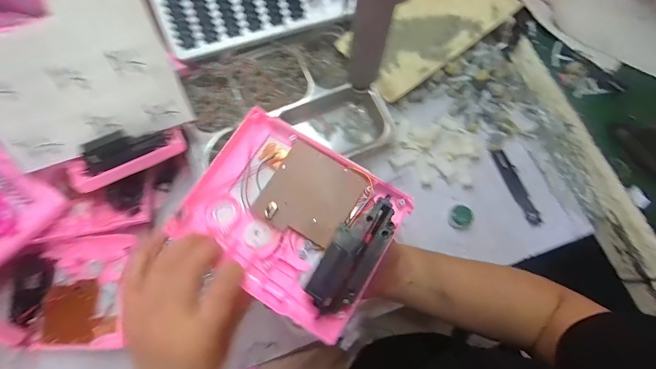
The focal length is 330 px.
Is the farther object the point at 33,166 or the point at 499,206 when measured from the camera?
the point at 499,206

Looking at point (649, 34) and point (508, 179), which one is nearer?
point (508, 179)

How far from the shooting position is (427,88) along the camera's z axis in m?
0.542

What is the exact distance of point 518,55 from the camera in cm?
54.8

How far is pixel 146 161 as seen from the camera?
42.9cm

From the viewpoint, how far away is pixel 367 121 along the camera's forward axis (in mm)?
526

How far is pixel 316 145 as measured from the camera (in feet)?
0.955

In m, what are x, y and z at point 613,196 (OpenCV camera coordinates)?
(0.418, 0.017, 0.489)

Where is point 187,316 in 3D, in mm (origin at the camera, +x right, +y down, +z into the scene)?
(-94, 88, 223)

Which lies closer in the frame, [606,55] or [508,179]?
[508,179]

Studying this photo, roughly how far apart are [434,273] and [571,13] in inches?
21.05

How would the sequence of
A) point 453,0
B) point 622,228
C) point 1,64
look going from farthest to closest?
1. point 453,0
2. point 622,228
3. point 1,64

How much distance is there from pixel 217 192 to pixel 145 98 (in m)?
0.217

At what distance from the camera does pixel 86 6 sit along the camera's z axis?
359 millimetres

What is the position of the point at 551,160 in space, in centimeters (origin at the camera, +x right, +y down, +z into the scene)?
(34.4, -3.7, 51.4)

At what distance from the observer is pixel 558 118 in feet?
1.716

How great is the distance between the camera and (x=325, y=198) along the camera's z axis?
0.291m

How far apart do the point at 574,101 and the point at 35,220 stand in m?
0.786

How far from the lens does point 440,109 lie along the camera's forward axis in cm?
54.1

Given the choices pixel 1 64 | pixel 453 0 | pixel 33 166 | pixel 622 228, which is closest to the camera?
pixel 1 64

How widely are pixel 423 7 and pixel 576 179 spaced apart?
354 millimetres

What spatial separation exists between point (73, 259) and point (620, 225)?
0.750m

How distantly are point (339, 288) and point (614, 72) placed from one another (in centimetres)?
60.4
